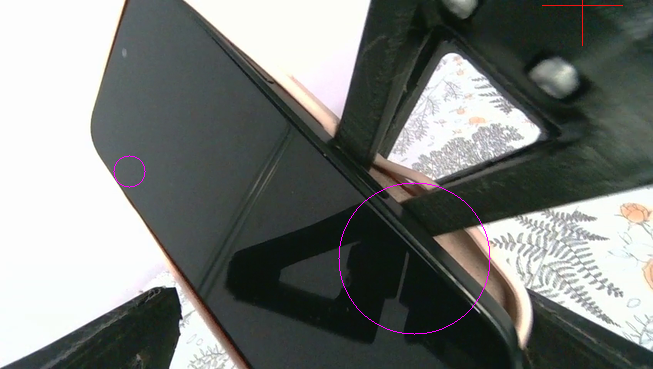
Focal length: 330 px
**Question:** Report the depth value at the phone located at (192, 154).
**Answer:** 95 mm

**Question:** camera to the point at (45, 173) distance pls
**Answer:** 297 mm

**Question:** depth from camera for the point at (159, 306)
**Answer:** 85 mm

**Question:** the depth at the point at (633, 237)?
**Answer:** 245 mm

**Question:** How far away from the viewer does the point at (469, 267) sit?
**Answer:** 78 mm

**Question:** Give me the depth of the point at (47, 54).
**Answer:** 268 mm

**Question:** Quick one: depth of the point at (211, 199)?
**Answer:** 95 mm

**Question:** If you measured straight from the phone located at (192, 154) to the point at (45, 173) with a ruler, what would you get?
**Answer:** 295 mm

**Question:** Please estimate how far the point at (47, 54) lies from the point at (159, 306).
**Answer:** 293 mm

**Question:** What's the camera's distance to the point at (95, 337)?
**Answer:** 64 mm

